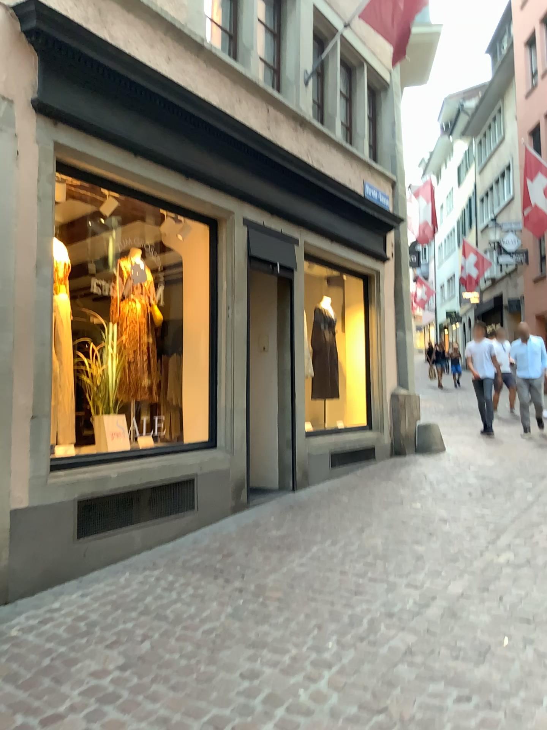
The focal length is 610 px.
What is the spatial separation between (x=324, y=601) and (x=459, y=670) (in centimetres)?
93

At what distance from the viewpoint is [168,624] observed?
3027mm

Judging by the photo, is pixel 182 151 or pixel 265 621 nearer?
pixel 265 621

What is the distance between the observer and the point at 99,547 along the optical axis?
3.93 m

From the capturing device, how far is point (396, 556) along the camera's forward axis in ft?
13.1

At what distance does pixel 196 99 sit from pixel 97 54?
1.00 m

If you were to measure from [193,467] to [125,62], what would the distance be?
9.53ft

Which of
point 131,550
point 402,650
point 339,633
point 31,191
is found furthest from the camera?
point 131,550

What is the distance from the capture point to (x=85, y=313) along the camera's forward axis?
4719mm

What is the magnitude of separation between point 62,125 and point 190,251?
133 cm

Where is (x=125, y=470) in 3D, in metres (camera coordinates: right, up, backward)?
(-1.01, -0.78, -4.16)

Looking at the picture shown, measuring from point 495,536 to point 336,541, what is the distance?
113cm

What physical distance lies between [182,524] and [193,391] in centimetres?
102

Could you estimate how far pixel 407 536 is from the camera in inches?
174

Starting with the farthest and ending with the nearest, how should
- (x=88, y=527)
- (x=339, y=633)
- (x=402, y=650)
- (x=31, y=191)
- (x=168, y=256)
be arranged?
(x=168, y=256) → (x=88, y=527) → (x=31, y=191) → (x=339, y=633) → (x=402, y=650)

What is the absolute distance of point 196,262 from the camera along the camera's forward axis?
4816 mm

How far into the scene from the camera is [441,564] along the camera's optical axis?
381cm

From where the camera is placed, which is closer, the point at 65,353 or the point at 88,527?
the point at 88,527

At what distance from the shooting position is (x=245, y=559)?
4016 mm

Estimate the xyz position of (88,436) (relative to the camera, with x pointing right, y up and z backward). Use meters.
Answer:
(-1.37, -0.59, -4.52)

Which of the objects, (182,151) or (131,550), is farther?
(182,151)

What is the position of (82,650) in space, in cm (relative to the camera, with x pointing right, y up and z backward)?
(-86, -133, -277)

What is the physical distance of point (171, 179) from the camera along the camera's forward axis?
14.8 ft
